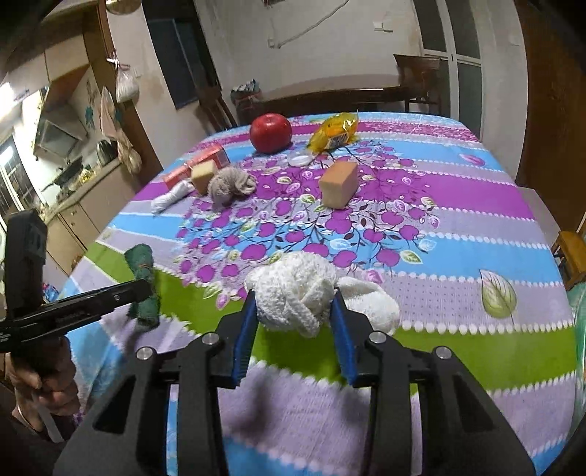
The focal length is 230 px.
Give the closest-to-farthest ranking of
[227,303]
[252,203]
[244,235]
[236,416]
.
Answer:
[236,416] → [227,303] → [244,235] → [252,203]

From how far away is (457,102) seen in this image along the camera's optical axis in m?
1.403

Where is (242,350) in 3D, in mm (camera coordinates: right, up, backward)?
(-20, -41, -78)

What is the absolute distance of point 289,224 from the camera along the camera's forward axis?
23.9cm

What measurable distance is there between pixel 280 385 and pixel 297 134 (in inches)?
18.57

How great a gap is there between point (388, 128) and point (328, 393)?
1.543 ft

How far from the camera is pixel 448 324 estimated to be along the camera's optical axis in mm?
127

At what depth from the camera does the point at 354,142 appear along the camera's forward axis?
371 mm

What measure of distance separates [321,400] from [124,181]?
1.826 meters

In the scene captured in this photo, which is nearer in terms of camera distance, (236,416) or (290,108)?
(236,416)

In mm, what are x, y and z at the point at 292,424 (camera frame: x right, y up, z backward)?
(-2, -112, -105)

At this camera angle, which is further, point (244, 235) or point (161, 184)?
point (161, 184)

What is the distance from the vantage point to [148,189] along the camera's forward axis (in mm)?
471

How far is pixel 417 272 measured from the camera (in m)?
0.164

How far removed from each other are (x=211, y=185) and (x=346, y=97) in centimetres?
91.3

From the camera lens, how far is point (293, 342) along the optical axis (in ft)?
0.468

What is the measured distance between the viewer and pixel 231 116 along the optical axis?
5.919 feet

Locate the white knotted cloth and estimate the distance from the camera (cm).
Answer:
(293,293), 11.4 cm
